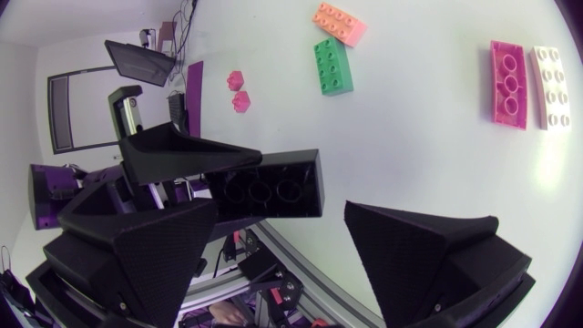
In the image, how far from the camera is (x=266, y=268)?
0.954ft

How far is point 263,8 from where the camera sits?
12.47 inches

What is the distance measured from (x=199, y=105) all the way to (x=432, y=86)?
670 mm

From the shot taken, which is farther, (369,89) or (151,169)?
(369,89)

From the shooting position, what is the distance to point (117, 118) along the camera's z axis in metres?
0.109

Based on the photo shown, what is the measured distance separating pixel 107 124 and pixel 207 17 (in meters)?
2.475

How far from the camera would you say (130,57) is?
29.23 inches

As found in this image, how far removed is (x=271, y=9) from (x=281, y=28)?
0.192 ft

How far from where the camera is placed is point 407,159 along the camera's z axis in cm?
17.2

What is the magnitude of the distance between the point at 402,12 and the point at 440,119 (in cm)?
11.1

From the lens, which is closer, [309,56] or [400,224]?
[400,224]

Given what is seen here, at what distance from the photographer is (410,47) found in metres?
0.149

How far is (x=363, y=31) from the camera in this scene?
0.183m

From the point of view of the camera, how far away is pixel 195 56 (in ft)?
2.273

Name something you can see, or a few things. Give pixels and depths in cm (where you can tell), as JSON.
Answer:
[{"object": "orange brick", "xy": [339, 22], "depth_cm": 18.5}, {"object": "long red brick", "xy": [508, 84]}, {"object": "black brick", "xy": [264, 186], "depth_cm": 10.7}, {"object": "green brick", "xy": [332, 66], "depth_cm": 20.2}, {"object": "white brick", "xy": [551, 87]}]

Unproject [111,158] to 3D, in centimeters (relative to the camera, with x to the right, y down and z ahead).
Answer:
(-251.5, 6.7, 225.7)

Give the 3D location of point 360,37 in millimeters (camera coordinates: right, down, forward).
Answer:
(83, -126, 189)

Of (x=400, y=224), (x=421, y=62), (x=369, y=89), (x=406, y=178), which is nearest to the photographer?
(x=400, y=224)
